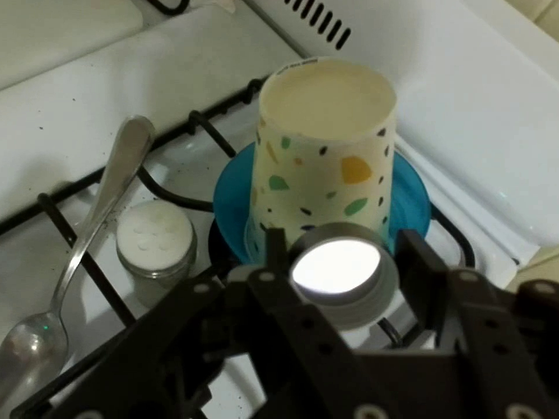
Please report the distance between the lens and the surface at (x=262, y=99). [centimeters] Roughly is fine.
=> The range from the camera to the surface at (x=262, y=99) is 18 centimeters.
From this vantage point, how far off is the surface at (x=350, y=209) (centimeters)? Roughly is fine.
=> The surface at (x=350, y=209) appears at a camera distance of 20 centimeters.
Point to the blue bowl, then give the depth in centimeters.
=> (x=233, y=201), 24 centimeters
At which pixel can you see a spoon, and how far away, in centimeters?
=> (x=104, y=203), 25 centimeters
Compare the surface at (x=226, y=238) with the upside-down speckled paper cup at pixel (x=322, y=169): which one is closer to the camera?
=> Of the upside-down speckled paper cup at pixel (x=322, y=169) and the surface at (x=226, y=238), the one nearer the lens is the upside-down speckled paper cup at pixel (x=322, y=169).
